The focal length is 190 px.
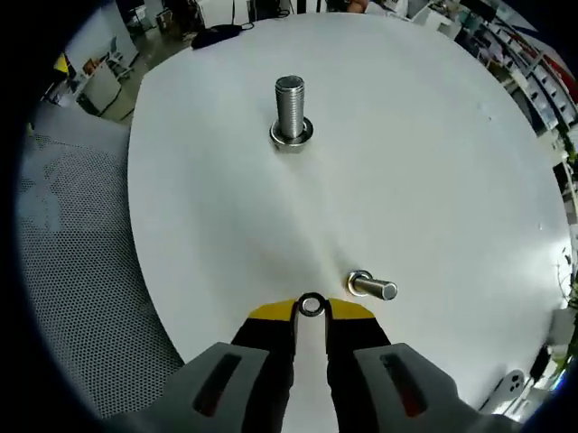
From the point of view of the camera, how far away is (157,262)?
0.137 m

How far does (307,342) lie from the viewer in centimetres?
12.6

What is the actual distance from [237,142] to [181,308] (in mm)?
163

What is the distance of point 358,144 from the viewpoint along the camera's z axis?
169 millimetres

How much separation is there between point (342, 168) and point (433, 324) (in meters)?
0.173

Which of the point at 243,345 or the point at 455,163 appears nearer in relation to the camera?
the point at 243,345

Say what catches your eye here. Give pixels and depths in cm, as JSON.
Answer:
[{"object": "washer", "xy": [311, 306], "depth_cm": 12.3}, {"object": "small bolt", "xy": [370, 287], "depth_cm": 9.7}, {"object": "white bench", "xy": [433, 162], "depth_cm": 17.0}, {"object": "larger threaded stud", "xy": [291, 108], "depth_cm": 11.9}]

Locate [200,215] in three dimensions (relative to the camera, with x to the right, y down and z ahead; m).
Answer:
(-0.090, -0.001, 0.149)

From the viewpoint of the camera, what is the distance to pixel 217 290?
0.135 meters

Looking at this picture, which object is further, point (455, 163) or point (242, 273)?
point (455, 163)

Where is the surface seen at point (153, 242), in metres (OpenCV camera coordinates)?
(-0.147, 0.025, 0.141)

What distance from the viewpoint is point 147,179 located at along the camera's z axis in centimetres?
15.8

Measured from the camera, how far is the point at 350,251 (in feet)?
0.476

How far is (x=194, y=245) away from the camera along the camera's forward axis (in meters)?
0.143

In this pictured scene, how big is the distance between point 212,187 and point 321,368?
18.2cm

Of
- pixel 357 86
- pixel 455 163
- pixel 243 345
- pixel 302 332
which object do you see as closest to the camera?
pixel 243 345

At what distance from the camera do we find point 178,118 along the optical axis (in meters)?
0.179

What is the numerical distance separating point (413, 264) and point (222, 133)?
220 mm
